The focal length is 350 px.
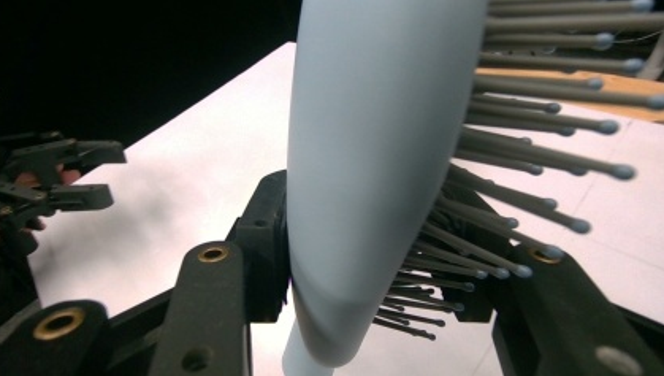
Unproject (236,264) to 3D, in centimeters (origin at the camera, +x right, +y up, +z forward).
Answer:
(-1.9, -1.5, 7.0)

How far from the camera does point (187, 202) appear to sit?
391 mm

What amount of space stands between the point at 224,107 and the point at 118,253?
0.842 feet

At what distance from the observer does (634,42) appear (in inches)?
54.92

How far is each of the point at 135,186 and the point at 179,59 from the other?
2.678ft

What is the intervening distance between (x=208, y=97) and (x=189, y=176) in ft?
0.620

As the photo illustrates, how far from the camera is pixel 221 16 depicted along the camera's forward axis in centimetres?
115.7

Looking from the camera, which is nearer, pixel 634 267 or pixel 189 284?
pixel 189 284

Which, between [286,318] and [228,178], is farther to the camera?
[228,178]

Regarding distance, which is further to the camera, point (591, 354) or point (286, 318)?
point (286, 318)

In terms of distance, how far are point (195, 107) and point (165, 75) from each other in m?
0.662

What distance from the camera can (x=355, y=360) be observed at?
9.27 inches

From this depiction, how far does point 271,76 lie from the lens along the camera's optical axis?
55.0cm

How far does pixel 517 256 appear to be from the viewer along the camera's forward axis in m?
0.072

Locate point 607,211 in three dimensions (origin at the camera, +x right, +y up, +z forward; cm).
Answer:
(21.1, -1.8, 26.3)

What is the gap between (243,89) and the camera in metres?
0.546

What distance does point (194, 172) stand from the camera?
42.7 centimetres

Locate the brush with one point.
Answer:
[368,148]
